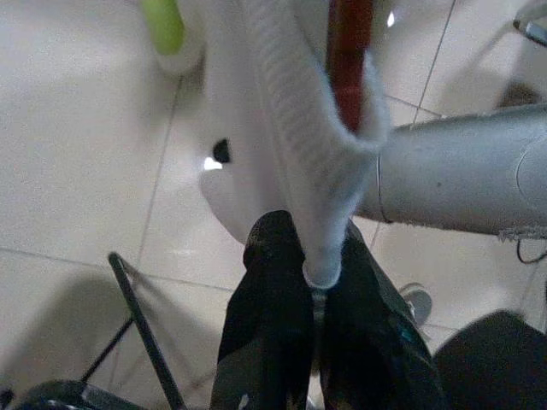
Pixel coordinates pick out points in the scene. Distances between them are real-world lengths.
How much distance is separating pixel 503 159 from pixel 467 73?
29.84 inches

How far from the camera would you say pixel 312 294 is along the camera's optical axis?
0.06m

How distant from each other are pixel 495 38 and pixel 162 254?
0.93 m

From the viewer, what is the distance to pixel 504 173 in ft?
0.72

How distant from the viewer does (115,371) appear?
0.78 meters

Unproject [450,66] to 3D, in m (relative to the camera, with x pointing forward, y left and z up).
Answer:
(0.829, -0.422, 0.335)

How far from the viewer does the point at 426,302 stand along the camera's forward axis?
910 mm

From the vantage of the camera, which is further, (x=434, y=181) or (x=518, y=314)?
(x=518, y=314)

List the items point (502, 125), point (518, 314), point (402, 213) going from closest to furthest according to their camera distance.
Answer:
point (502, 125), point (402, 213), point (518, 314)

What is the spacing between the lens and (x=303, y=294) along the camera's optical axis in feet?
0.20

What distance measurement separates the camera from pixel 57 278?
2.338ft

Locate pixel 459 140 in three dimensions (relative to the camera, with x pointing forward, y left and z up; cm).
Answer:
(24.2, -12.9, 4.6)

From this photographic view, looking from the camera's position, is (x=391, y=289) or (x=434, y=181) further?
(x=434, y=181)

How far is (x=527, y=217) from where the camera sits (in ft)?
0.72

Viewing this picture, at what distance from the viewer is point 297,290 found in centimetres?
6.2

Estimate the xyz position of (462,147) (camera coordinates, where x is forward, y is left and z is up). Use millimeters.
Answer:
(239, -129, 40)

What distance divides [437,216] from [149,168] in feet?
1.93

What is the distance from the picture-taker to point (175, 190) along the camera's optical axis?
2.385 feet

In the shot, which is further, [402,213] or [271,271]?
[402,213]

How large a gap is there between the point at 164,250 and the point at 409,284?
2.005 feet

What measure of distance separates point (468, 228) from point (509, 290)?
0.89 meters

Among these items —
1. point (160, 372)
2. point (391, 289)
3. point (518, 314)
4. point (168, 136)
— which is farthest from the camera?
point (518, 314)

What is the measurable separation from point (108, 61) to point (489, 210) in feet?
2.22
